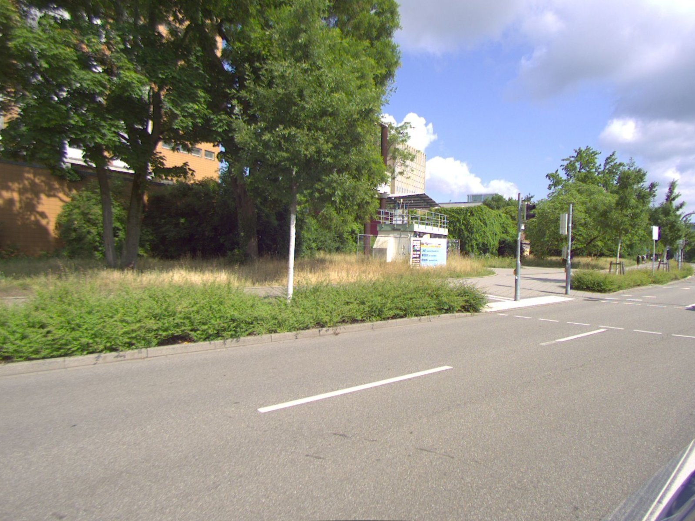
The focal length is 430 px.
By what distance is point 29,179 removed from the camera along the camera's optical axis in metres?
21.5

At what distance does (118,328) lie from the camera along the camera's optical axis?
6376 millimetres

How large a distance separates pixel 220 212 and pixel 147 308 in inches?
675

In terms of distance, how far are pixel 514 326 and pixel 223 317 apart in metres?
6.04

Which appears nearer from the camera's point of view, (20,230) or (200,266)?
(200,266)

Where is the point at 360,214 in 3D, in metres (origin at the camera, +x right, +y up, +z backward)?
(0.65, 2.21, -21.49)

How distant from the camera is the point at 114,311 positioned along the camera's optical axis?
6.97 meters

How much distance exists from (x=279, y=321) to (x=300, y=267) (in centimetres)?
1277

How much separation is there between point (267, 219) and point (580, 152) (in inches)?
1996

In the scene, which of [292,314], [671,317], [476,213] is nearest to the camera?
[292,314]

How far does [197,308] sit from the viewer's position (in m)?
7.26

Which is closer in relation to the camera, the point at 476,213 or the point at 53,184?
the point at 53,184

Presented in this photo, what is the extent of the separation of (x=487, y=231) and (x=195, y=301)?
41142 mm

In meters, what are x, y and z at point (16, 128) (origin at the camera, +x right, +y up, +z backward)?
(-8.17, 3.15, -10.95)

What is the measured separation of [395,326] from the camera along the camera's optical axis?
9253mm

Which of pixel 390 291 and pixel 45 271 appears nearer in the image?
pixel 390 291

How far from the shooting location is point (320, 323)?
859 centimetres

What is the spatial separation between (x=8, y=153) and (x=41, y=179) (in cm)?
1058

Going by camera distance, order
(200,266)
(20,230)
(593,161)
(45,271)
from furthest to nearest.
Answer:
(593,161)
(20,230)
(200,266)
(45,271)

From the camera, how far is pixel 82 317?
6.42 metres

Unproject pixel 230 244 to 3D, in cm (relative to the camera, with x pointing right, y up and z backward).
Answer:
(-669, 91, -2504)

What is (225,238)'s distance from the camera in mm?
24790

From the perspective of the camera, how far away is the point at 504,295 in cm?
1542
